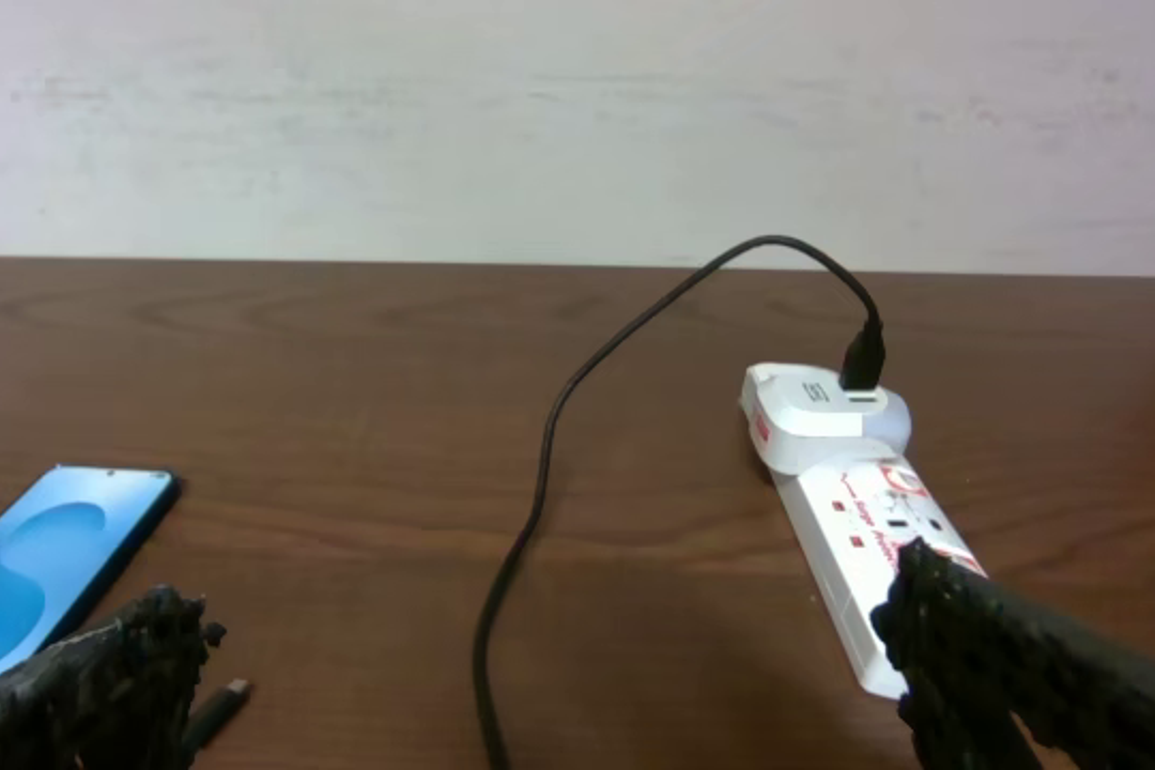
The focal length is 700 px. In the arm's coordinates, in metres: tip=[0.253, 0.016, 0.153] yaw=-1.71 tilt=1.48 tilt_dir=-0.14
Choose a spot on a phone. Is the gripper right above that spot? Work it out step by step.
Phone: at (13, 595)
Where the gripper would land: below the picture
Gap right in the picture ≈ -0.214 m
Gap up in the picture ≈ 0.144 m
Picture right, in the arm's axes = (cos(yaw), sin(yaw)) = (cos(-1.71), sin(-1.71)) = (-0.139, -0.990)
Picture up, in the arm's axes = (-sin(yaw), cos(yaw)) = (0.990, -0.139)
Move = gap right × picture right + gap up × picture up = -0.214 × (-0.139, -0.990) + 0.144 × (0.990, -0.139) = (0.172, 0.192) m
New position = tip + move = (0.253, 0.016) + (0.172, 0.192) = (0.425, 0.208) m
Distance to move = √(0.172² + 0.192²) = 0.258 m
Lined up (within 0.02 m)? 0.258 ≥ 0.02, so no
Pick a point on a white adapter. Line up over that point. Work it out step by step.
White adapter: at (830, 435)
Where the gripper would land: below the picture
Gap right in the picture ≈ 0.153 m
Gap up in the picture ≈ 0.213 m
Picture right, in the arm's axes = (cos(yaw), sin(yaw)) = (cos(-1.71), sin(-1.71)) = (-0.139, -0.990)
Picture up, in the arm's axes = (-sin(yaw), cos(yaw)) = (0.990, -0.139)
Move = gap right × picture right + gap up × picture up = 0.153 × (-0.139, -0.990) + 0.213 × (0.990, -0.139) = (0.190, -0.181) m
New position = tip + move = (0.253, 0.016) + (0.190, -0.181) = (0.443, -0.165) m
Distance to move = √(0.190² + (-0.181)²) = 0.262 m
Already lined up (within 0.02 m)? 0.262 ≥ 0.02, so no
